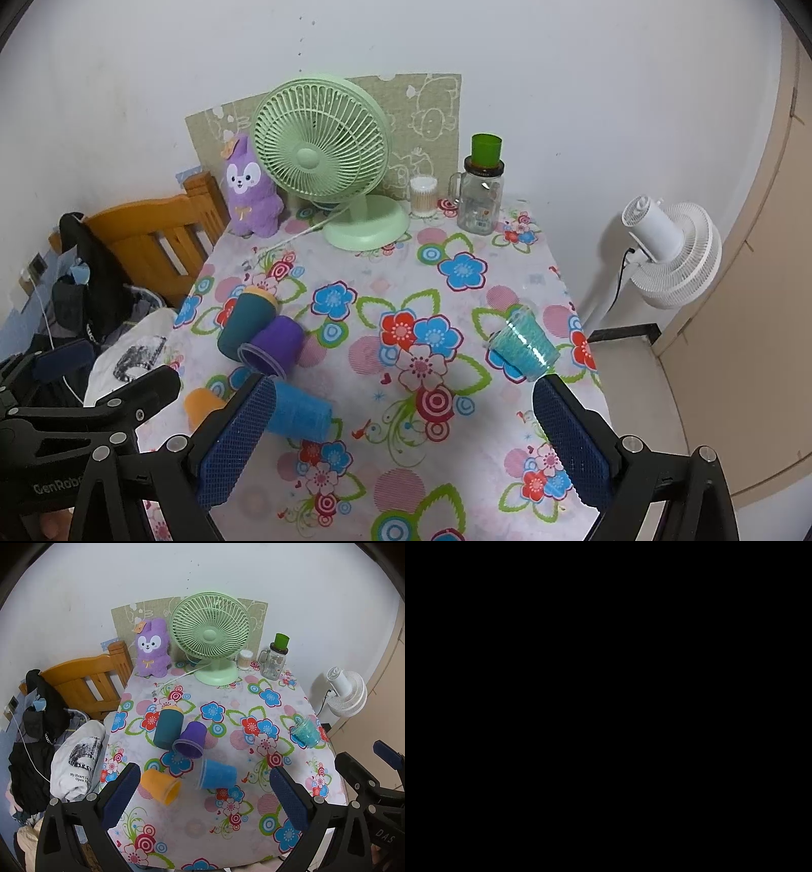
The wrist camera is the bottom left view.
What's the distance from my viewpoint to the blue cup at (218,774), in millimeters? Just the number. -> 307
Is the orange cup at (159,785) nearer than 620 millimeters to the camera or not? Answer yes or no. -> Yes.
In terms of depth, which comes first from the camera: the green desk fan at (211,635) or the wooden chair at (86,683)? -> green desk fan
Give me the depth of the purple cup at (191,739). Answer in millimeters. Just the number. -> 348
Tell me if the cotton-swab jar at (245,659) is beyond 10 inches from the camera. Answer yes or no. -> Yes.
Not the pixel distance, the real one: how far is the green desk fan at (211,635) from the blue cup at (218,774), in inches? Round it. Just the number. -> 13
